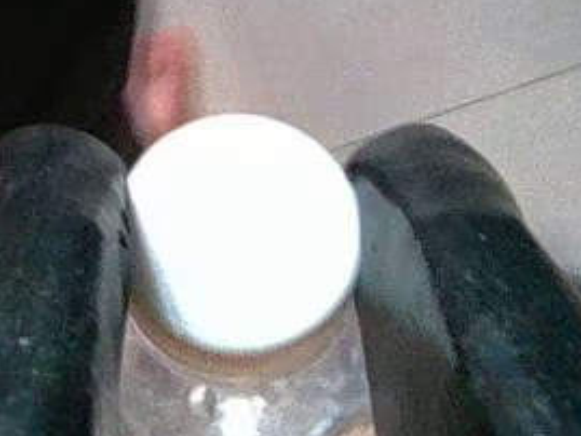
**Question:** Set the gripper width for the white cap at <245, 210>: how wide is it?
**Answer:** About 2.3 cm across.

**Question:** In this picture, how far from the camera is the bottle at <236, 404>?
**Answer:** I'd estimate 10.6 cm.

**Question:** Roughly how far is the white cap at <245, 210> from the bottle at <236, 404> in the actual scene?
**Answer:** Just about 2.7 cm.

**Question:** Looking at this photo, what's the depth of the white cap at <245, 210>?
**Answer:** The camera is 9.4 cm from the white cap at <245, 210>.

